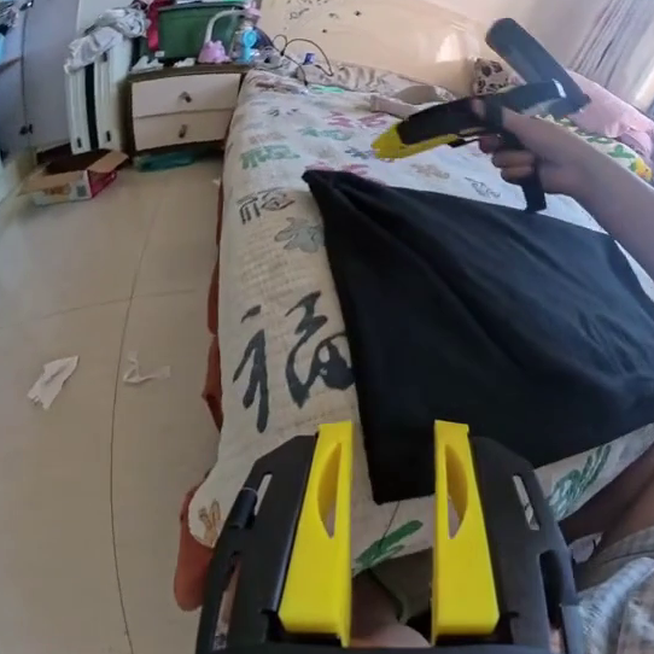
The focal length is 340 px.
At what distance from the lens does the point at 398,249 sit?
313 mm

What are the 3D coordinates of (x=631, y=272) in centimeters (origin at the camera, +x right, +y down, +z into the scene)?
(62.1, -16.2, 53.4)

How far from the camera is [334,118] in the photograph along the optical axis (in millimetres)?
881

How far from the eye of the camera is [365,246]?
0.319 metres

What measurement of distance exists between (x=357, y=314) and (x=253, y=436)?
0.112 m

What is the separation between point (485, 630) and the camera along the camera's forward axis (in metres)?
0.042

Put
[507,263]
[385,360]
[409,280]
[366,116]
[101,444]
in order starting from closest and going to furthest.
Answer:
[385,360] → [409,280] → [507,263] → [101,444] → [366,116]

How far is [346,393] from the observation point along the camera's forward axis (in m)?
0.210

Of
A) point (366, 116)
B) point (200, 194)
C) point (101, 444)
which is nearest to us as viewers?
point (101, 444)

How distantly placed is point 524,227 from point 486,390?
0.409 metres

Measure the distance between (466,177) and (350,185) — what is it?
1.199 feet

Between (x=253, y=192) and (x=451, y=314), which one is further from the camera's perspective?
(x=253, y=192)

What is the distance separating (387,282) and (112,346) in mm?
882

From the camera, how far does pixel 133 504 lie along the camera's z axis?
58.4 centimetres

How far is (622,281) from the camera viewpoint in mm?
490

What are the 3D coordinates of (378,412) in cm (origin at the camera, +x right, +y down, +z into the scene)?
(3.1, 5.1, 19.8)

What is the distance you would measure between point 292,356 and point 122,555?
61.8cm

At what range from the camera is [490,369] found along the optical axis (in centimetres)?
24.7

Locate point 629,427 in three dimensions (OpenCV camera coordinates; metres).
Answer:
(0.346, 0.096, 0.275)

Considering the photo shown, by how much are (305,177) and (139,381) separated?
0.662m

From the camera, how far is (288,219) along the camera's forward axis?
37.8cm

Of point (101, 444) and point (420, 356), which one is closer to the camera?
point (420, 356)
